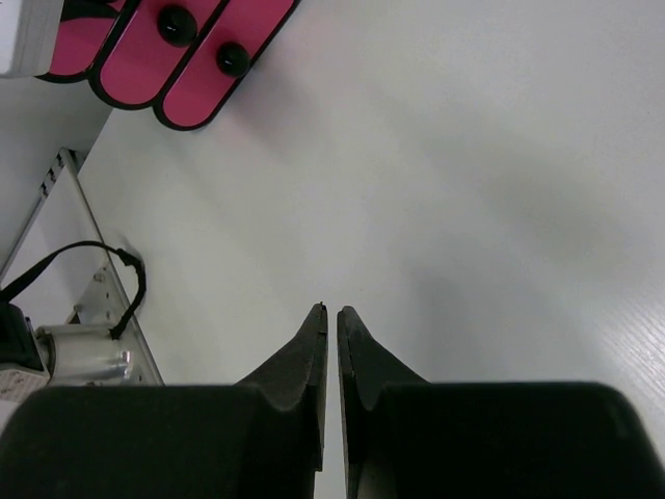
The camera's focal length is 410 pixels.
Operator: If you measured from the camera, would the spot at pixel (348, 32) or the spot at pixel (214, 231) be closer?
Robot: the spot at pixel (348, 32)
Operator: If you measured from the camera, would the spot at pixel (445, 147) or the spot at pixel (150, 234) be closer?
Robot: the spot at pixel (445, 147)
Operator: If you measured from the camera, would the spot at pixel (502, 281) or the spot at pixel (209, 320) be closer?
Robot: the spot at pixel (502, 281)
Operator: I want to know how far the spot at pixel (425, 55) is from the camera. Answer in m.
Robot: approximately 0.303 m
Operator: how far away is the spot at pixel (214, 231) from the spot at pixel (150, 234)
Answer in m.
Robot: approximately 0.113 m
